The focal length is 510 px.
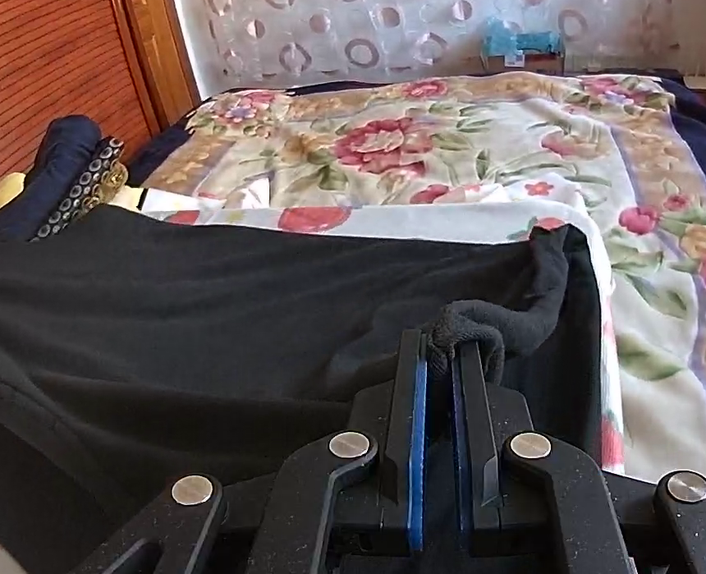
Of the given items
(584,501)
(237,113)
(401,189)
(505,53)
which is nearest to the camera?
(584,501)

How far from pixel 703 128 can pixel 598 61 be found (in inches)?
40.89

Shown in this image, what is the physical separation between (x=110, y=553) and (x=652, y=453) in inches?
19.44

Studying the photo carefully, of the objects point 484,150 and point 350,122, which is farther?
point 350,122

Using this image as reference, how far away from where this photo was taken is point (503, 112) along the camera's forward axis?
1.111 m

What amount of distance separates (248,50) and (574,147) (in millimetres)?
1785

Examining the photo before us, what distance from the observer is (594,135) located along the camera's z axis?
0.942 m

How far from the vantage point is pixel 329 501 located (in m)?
0.071

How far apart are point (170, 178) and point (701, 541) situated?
1199mm

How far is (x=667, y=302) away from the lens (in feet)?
1.828

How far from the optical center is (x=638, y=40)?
1.623 metres

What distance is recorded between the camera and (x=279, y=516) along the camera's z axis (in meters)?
0.068

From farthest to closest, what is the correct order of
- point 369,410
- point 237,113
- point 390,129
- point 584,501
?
point 237,113 > point 390,129 > point 369,410 > point 584,501

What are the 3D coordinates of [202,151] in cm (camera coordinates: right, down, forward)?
(-39.1, -32.9, 121.7)

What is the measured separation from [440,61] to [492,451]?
84.77 inches

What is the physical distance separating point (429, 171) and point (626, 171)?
37.9 centimetres

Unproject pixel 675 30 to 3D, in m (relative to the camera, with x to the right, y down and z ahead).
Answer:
(1.287, -1.028, 1.556)

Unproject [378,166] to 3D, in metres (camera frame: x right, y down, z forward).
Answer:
(0.049, -0.245, 1.015)

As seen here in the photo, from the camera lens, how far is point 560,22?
1695mm

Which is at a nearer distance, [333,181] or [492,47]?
[333,181]

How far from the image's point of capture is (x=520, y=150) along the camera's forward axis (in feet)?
3.116

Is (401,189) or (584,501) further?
(401,189)

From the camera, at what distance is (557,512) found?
0.062 metres
